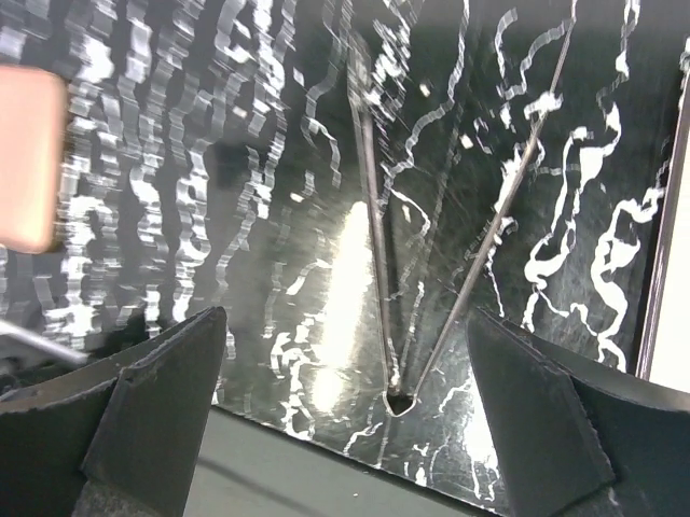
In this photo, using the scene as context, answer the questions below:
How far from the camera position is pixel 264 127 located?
35.1 centimetres

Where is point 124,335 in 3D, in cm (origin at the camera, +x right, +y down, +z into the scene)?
(-22.3, 7.2, 41.5)

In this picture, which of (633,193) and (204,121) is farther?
(204,121)

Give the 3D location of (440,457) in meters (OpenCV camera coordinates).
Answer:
(0.068, 0.146, 0.315)

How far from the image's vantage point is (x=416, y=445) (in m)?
0.32

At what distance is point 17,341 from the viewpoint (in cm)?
46.2

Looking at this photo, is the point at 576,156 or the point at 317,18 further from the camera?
the point at 317,18

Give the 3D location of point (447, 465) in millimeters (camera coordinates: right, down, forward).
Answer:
(74, 151, 313)

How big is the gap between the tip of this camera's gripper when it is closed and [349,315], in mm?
185

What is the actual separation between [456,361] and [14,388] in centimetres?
39.7

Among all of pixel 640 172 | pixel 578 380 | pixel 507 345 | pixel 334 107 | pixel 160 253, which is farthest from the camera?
pixel 160 253

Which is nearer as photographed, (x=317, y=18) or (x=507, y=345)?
(x=507, y=345)

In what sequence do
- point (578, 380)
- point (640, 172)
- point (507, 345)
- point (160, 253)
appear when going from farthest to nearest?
point (160, 253)
point (640, 172)
point (507, 345)
point (578, 380)

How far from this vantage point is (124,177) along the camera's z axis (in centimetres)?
40.5

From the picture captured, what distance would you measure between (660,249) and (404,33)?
0.22m

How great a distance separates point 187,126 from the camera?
1.238 feet

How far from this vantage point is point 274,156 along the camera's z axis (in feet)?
1.15

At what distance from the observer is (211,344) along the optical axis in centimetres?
13.5

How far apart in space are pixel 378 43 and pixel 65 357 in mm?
434

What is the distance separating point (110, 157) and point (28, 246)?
143mm

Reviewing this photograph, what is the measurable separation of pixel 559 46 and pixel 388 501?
0.35m

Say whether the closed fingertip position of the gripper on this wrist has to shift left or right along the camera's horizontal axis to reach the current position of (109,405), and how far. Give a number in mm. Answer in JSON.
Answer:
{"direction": "left", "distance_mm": 43}

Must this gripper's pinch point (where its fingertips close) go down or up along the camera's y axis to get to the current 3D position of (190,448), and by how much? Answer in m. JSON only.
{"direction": "down", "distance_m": 0.032}

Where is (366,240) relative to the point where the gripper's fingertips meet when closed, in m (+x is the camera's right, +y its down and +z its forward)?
(0.015, -0.037, 0.177)

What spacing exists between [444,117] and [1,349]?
1.705 ft

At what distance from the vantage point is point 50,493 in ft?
0.21

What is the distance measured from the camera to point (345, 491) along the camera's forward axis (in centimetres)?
34.0
